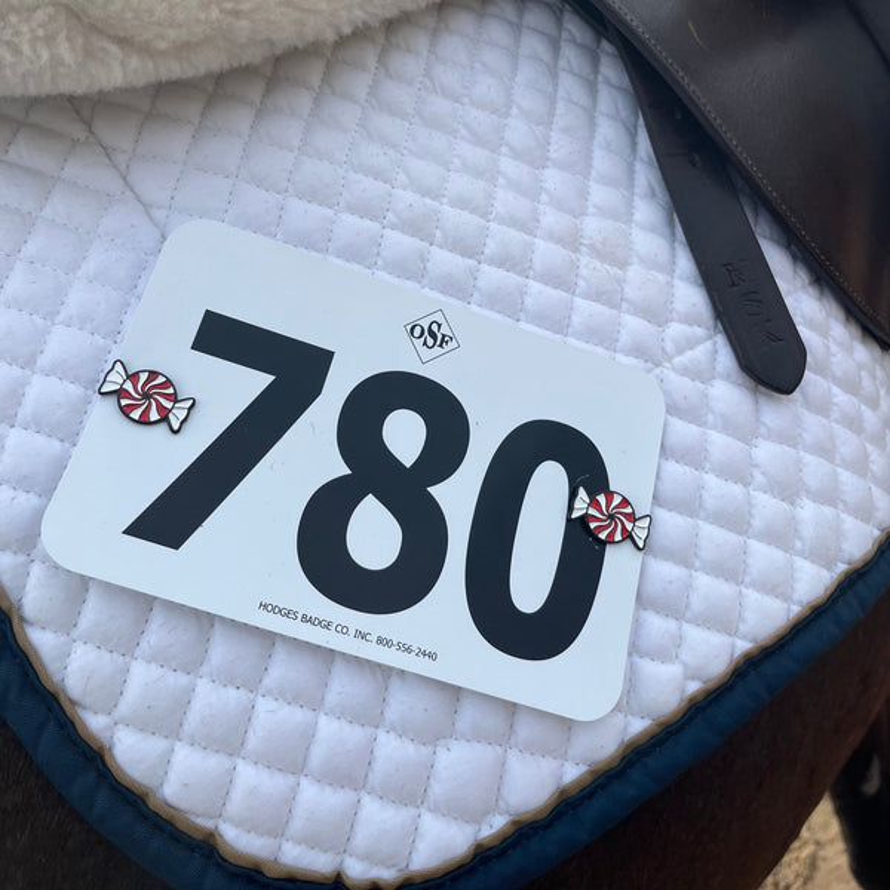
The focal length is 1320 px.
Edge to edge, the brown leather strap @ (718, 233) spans 0.9 inches.
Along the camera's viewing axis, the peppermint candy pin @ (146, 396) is 15.4 inches out.
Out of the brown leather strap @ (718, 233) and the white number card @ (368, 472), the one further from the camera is the brown leather strap.
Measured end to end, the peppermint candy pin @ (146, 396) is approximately 1.1 inches.
